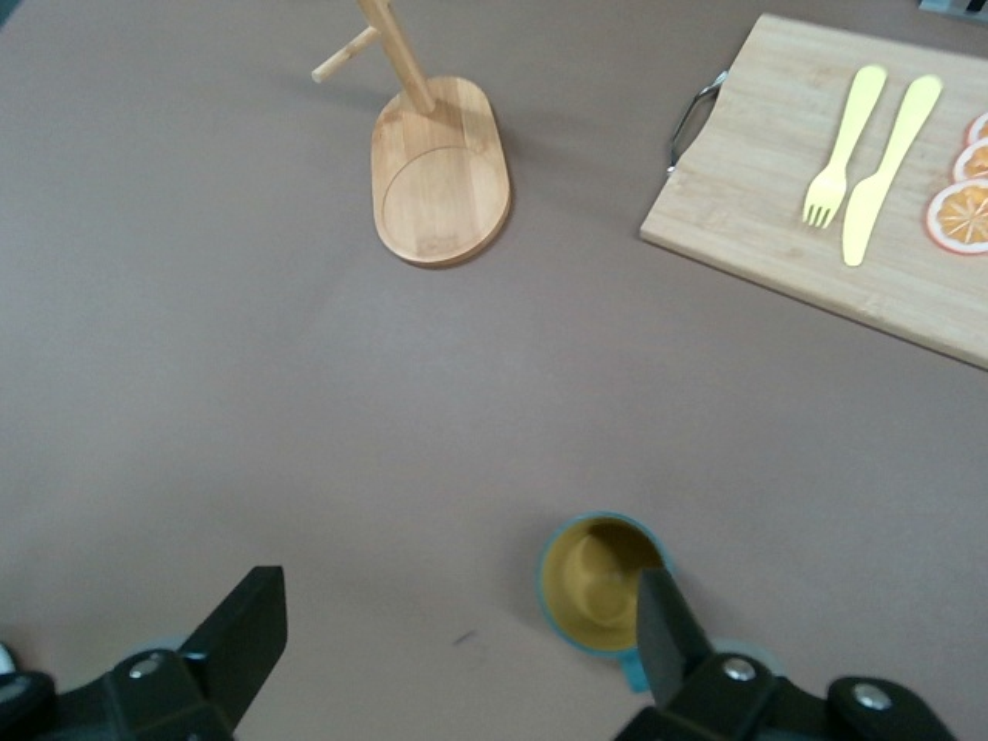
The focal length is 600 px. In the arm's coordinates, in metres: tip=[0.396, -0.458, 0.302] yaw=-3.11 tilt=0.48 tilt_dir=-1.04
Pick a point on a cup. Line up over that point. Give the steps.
Cup: at (599, 579)
Going straight down, the gripper lands at: (584, 588)
Offset right in the image ≈ 0.011 m
Offset up in the image ≈ 0.006 m
Image right, in the arm's axes = (cos(yaw), sin(yaw)) = (cos(-3.11), sin(-3.11)) = (-1.000, -0.032)
Image up, in the arm's axes = (-sin(yaw), cos(yaw)) = (0.032, -1.000)
Move = offset right × image right + offset up × image up = 0.011 × (-1.000, -0.032) + 0.006 × (0.032, -1.000) = (-0.011, -0.006) m
Target = tip + move = (0.396, -0.458) + (-0.011, -0.006) = (0.385, -0.464) m
Distance to move = √((-0.011)² + (-0.006)²) = 0.013 m
Lined up to begin with (within 0.02 m)? 0.013 < 0.02, so yes
